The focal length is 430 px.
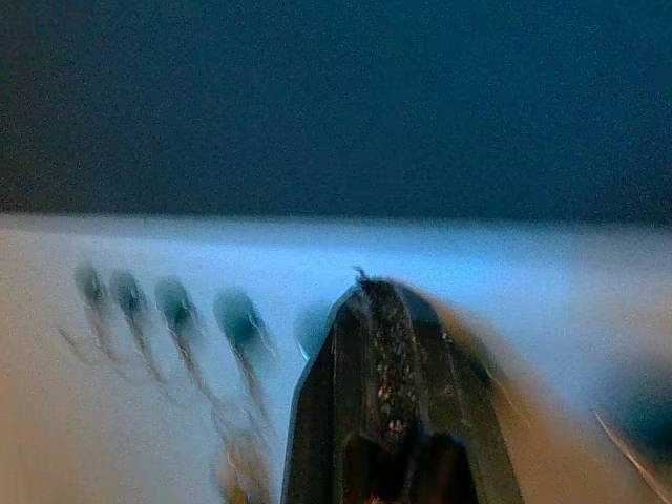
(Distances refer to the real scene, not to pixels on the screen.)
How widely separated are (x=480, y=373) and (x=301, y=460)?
41 mm

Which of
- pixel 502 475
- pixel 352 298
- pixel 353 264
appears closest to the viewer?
pixel 502 475

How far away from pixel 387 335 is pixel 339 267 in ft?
0.129

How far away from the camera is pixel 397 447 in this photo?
67 mm

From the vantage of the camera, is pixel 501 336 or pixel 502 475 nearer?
pixel 502 475

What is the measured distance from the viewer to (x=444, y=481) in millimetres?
67

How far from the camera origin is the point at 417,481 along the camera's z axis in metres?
0.068

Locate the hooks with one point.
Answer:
[173,305]

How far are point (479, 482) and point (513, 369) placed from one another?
1.48 inches

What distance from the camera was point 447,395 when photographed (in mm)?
73

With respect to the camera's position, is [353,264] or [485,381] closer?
[485,381]

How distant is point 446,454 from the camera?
67mm

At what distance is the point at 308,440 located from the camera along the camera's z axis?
6.8cm

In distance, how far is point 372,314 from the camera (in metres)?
0.087

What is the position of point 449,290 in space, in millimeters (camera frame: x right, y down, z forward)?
(27, 10, 103)

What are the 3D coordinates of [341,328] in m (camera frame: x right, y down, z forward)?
(0.001, 0.015, 0.083)

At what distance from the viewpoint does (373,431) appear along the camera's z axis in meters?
0.067
